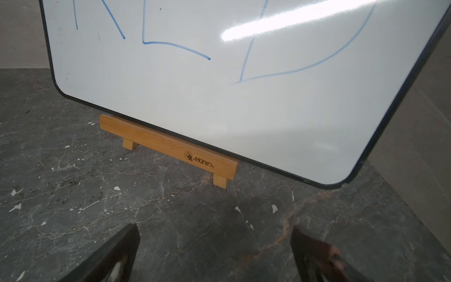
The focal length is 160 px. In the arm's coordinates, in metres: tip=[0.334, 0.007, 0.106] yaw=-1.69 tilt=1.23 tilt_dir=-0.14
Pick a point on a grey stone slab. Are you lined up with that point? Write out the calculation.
Grey stone slab: pixel (204, 241)
Spot straight below the gripper: (214, 262)
Error right in the image ≈ -0.011 m
Error up in the image ≈ 0.018 m
Image right, in the arm's axes = (cos(yaw), sin(yaw)) = (cos(-1.69), sin(-1.69)) = (-0.119, -0.993)
Image up, in the arm's axes = (-sin(yaw), cos(yaw)) = (0.993, -0.119)
Move = error right × image right + error up × image up = -0.011 × (-0.119, -0.993) + 0.018 × (0.993, -0.119) = (0.019, 0.009) m
Goal = tip + move = (0.334, 0.007) + (0.019, 0.009) = (0.353, 0.016) m
Length of the move = √(0.019² + 0.009²) = 0.021 m
Lined up (within 0.02 m)? 0.021 ≥ 0.02, so no
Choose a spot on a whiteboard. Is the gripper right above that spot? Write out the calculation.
Whiteboard: pixel (274, 80)
Spot straight below the gripper: (214, 262)
Error right in the image ≈ 0.049 m
Error up in the image ≈ 0.109 m
Image right, in the arm's axes = (cos(yaw), sin(yaw)) = (cos(-1.69), sin(-1.69)) = (-0.119, -0.993)
Image up, in the arm's axes = (-sin(yaw), cos(yaw)) = (0.993, -0.119)
Move = error right × image right + error up × image up = 0.049 × (-0.119, -0.993) + 0.109 × (0.993, -0.119) = (0.102, -0.062) m
Goal = tip + move = (0.334, 0.007) + (0.102, -0.062) = (0.436, -0.055) m
Length of the move = √(0.102² + (-0.062)²) = 0.119 m
Lined up (within 0.02 m)? 0.119 ≥ 0.02, so no
